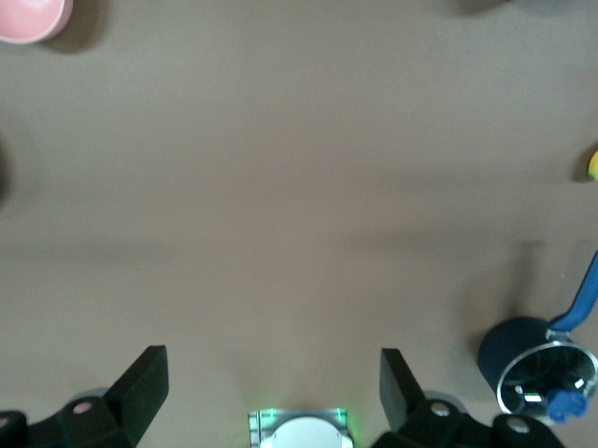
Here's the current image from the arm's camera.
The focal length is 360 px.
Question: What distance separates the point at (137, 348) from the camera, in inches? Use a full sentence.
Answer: The z-distance from the camera to the point at (137, 348) is 25.6 inches.

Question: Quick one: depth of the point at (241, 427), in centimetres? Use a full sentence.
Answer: From where the picture was taken, the point at (241, 427) is about 71.3 centimetres away.

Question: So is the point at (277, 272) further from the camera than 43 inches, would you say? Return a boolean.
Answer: False

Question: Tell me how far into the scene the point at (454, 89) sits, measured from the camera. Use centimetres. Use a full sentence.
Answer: The z-distance from the camera to the point at (454, 89) is 52.1 centimetres.

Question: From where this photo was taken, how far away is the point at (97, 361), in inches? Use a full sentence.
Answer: The range from the camera to the point at (97, 361) is 25.9 inches.

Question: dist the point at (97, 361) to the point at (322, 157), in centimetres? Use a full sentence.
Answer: Going straight from the point at (97, 361) to the point at (322, 157) covers 55.1 centimetres.

